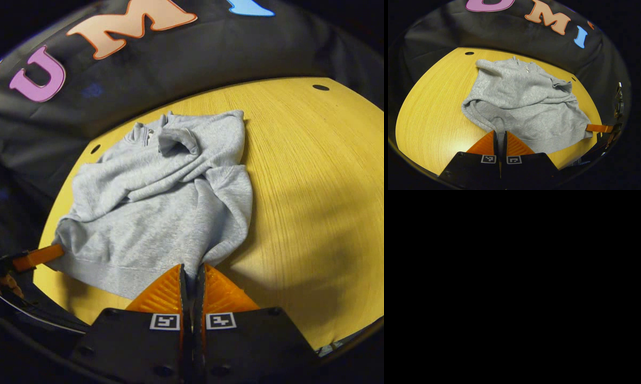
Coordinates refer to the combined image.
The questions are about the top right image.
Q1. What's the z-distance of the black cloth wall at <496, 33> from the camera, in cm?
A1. 37.7

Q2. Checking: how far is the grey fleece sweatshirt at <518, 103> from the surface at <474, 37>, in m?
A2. 0.516

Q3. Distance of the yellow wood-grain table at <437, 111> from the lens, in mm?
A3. 146

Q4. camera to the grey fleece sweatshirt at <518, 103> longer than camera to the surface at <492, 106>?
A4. Yes

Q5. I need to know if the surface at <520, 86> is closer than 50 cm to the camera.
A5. Yes

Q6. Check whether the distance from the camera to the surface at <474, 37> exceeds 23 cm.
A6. Yes

